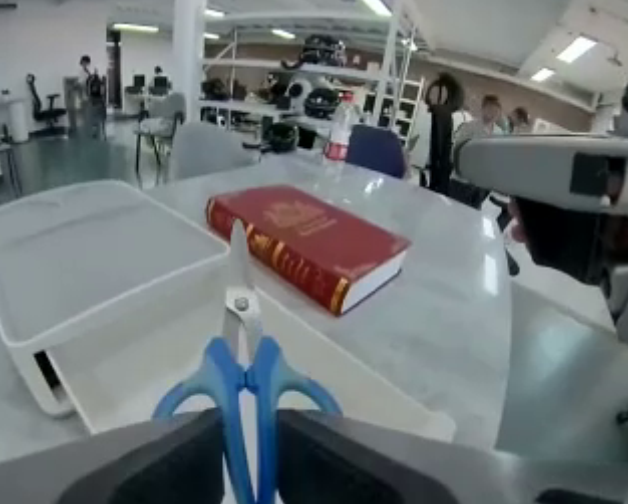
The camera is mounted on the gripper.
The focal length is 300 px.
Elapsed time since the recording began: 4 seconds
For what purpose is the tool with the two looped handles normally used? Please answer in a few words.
Cutting paper or similar materials
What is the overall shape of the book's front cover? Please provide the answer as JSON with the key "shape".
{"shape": "rectangular"}
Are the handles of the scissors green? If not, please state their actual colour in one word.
Blue
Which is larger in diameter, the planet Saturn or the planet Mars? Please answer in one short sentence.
Saturn is larger in diameter than Mars.
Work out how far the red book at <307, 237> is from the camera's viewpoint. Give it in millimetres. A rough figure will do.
406
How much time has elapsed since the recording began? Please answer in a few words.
4 seconds
